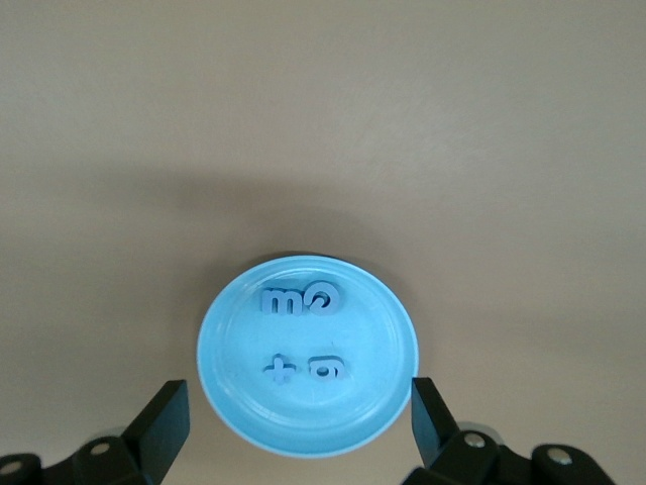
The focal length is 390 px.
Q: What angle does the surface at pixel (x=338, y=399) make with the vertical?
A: 80°
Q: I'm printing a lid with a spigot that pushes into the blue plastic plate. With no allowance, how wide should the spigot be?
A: 18.5 cm
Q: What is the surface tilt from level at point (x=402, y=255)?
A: 0°
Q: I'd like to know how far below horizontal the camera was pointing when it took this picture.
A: 78°
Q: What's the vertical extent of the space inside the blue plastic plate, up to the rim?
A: 2.1 cm
